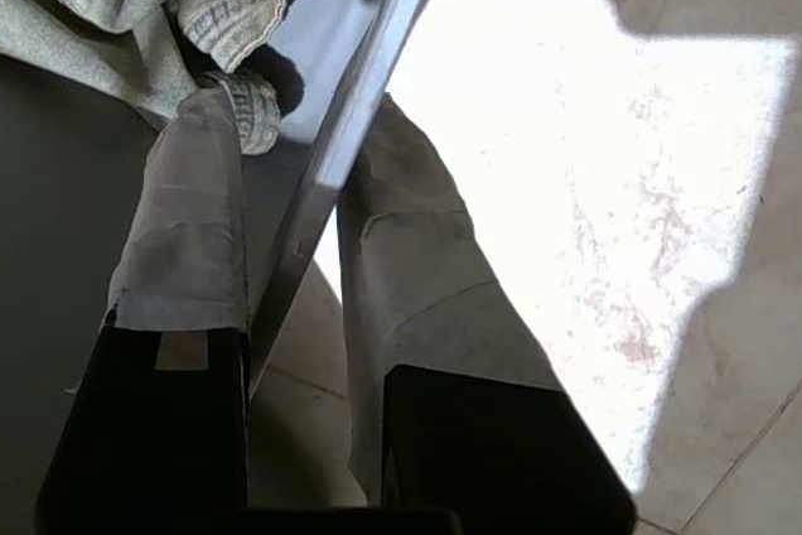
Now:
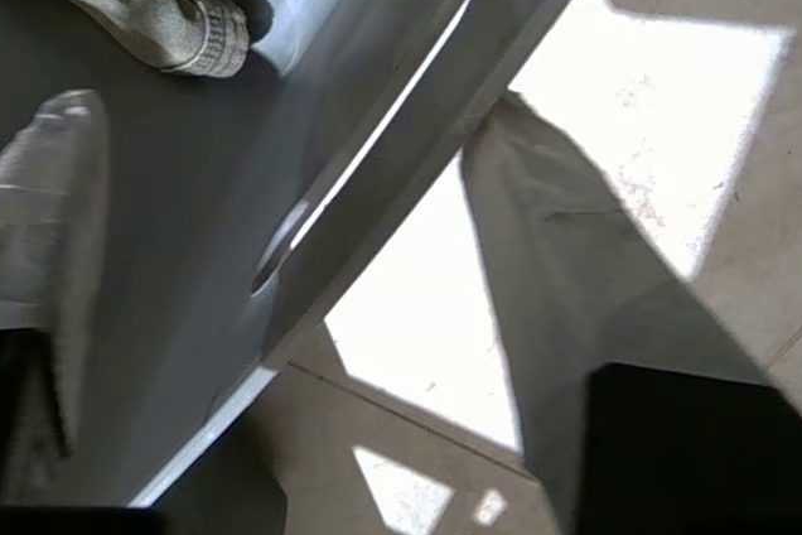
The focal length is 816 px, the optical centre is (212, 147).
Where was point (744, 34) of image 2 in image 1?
[748, 43]
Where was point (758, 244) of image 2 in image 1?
[789, 244]
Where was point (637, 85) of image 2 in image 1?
[649, 97]
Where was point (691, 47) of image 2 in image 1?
[698, 56]
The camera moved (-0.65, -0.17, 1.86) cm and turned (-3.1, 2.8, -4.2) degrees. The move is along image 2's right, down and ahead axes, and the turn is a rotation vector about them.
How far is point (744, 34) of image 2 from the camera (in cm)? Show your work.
In image 1: (748, 43)
Lens distortion: small
Without the rotation = (748, 43) rotated by (3.1, -2.8, 4.2) degrees = (704, 39)
Parallax in x = 704 - 744 = -40 px
Pixels from centre = 704 - 212 = 492 px
Depth = (focal length * move right - pixels from centre * move ahead) / parallax = (816 * (-0.65) - 492 * 1.86) / (-40) = (-530.4 - 915.12) / (-40) = -1445.52 / (-40) = 36.1 cm
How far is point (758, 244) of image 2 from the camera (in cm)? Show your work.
In image 1: (789, 244)
Lens distortion: too large to triangulate
Estimated depth ~ 39.9 cm
